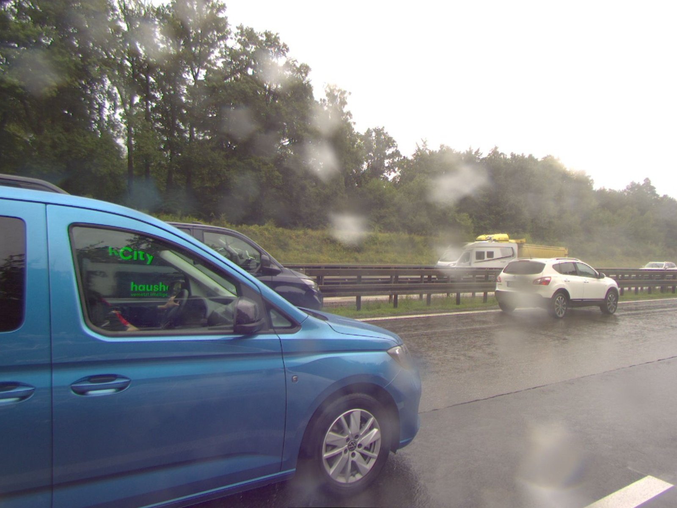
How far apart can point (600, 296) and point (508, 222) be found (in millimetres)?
65100

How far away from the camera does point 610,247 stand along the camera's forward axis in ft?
257

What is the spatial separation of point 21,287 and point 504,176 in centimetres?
8090

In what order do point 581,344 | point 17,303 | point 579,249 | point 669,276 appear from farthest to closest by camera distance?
point 579,249
point 669,276
point 581,344
point 17,303

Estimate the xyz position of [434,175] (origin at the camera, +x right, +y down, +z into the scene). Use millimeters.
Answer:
(16306, -12898, 71150)

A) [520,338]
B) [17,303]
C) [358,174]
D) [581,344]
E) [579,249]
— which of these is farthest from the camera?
[579,249]

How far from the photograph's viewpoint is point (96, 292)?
6.53ft

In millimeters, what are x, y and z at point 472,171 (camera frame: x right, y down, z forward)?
(23403, -13776, 72948)

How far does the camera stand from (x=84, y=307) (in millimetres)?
3037

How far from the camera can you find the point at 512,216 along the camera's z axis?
7543 centimetres

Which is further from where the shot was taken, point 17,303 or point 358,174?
point 358,174

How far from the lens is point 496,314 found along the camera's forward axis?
1145cm

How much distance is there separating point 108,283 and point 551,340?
11.4 meters

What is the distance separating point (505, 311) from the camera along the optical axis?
1157cm

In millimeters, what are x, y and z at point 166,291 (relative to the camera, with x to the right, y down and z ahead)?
(-896, 187, 2163)

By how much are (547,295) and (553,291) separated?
473 millimetres

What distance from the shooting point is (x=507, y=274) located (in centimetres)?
1145

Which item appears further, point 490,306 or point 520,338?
point 490,306

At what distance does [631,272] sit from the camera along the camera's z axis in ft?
66.7

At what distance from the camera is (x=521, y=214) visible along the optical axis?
74.7 m

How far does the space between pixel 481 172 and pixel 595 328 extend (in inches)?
2688

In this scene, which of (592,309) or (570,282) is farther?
(592,309)

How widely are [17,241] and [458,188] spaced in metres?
72.3
